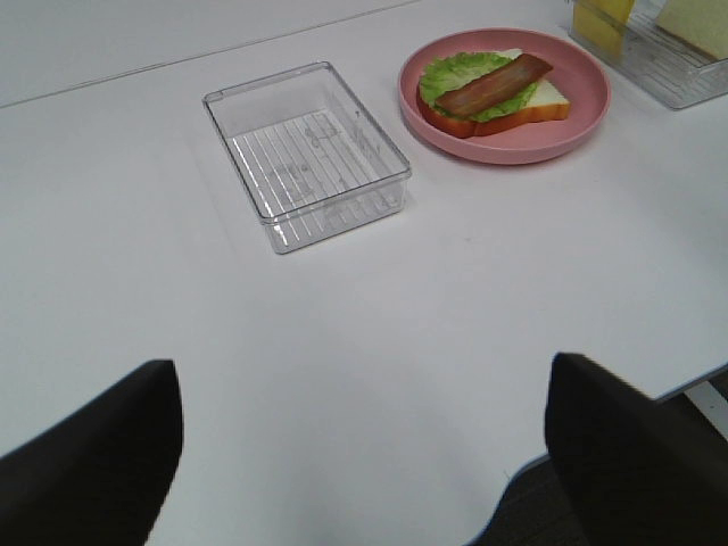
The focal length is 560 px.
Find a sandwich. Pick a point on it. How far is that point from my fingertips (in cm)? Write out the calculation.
Where the fingertips would meet: at (361, 395), depth ≈ 12.1 cm
Sandwich: at (484, 93), depth ≈ 55.5 cm
Forward = object depth - fingertip depth = 55.5 - 12.1 = 43.4 cm
Right of the fingertips ≈ 12.0 cm
Down from the fingertips ≈ -18.4 cm
Straight-line distance = sqrt(forward^2 + right^2 + down^2) = sqrt(43.4^2 + 12.0^2 + (-18.4)^2) = 48.6 cm
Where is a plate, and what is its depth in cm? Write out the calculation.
Location: (580, 79)
Edges: (399, 96), (610, 96)
Apparent size = 610 - 399 = 211 px
Real size ≈ 20.4 cm
Distance = focal length * real size / apparent size = 560 * 20.4 / 211 = 54.1 cm
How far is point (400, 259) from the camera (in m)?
0.46
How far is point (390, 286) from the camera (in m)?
0.45
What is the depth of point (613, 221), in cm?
48.2
